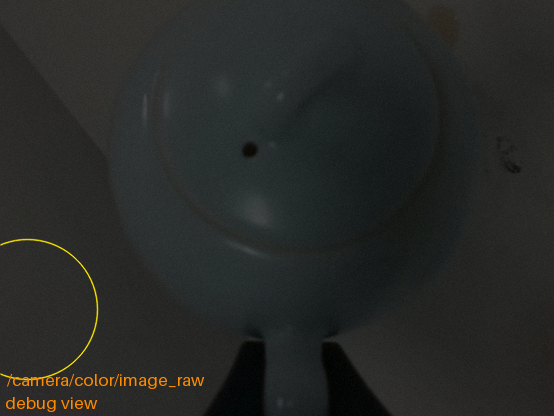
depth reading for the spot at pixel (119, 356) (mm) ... 367
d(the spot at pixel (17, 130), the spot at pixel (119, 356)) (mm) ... 154
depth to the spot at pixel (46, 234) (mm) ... 374
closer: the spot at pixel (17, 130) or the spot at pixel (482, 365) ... spot at pixel (482, 365)
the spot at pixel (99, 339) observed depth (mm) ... 366
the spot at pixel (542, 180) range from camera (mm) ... 198
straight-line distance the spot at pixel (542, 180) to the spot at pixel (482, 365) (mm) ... 85
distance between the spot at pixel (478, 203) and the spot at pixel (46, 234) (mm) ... 263
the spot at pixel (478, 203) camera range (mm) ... 217
